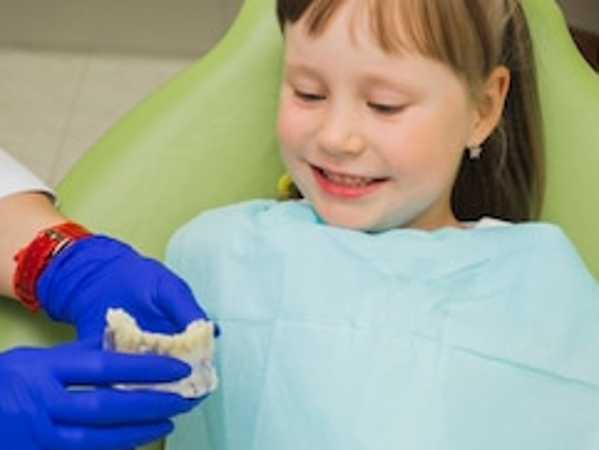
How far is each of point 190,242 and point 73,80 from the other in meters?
2.10

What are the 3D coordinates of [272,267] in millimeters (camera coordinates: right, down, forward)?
(-20, 31, 1185)

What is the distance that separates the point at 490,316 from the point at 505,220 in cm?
16

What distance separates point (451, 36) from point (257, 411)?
1.04ft

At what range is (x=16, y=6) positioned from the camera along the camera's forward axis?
3.37 metres

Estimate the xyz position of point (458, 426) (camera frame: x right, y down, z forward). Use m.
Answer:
(0.11, 0.14, 1.13)

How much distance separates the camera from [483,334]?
3.82 ft

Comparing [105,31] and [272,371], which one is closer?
[272,371]

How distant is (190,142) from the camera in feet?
4.20

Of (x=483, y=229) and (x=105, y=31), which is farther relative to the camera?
(x=105, y=31)

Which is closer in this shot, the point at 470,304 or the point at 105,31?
the point at 470,304

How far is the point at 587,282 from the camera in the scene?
1.21 metres

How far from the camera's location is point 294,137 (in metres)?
1.20

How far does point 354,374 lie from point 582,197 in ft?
0.85

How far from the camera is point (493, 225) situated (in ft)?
4.11

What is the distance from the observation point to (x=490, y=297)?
118cm

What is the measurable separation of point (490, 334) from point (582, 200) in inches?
6.7

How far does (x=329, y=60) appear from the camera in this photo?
119 cm

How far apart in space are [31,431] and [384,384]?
271mm

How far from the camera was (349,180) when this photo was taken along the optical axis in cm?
121

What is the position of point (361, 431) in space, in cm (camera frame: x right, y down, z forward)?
(4, 15, 113)
